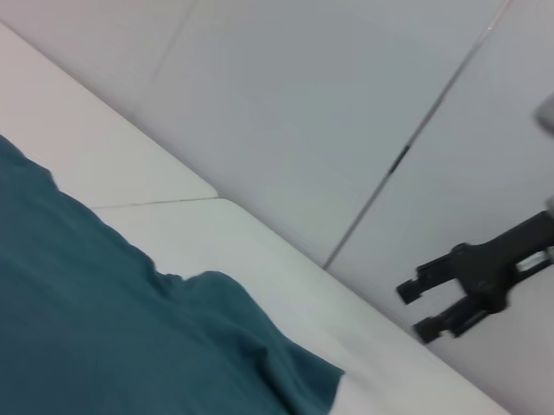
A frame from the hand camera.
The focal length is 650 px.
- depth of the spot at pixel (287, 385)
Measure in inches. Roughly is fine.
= 21
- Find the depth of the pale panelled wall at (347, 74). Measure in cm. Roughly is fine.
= 86
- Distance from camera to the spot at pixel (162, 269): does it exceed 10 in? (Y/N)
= Y
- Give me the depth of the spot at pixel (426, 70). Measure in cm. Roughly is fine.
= 82
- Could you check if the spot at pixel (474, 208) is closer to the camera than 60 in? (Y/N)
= Y
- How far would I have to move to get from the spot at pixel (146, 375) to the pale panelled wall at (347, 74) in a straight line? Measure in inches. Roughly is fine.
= 21
